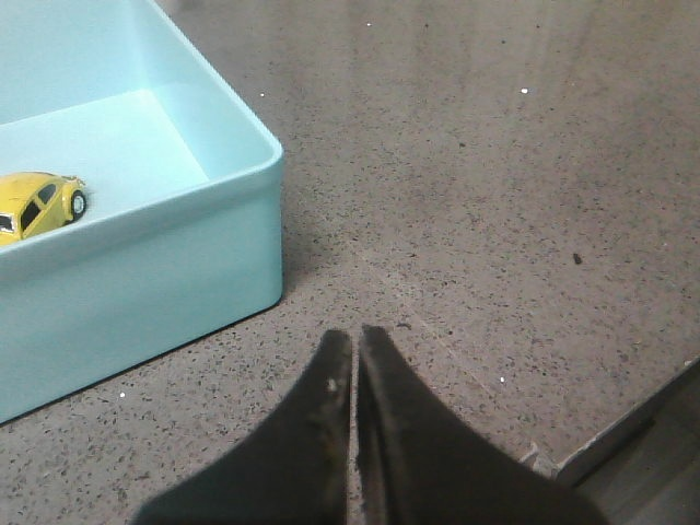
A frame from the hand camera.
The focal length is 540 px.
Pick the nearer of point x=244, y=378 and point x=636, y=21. Point x=244, y=378
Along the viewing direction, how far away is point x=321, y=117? 46.9 centimeters
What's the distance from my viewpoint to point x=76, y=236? 21.0 centimeters
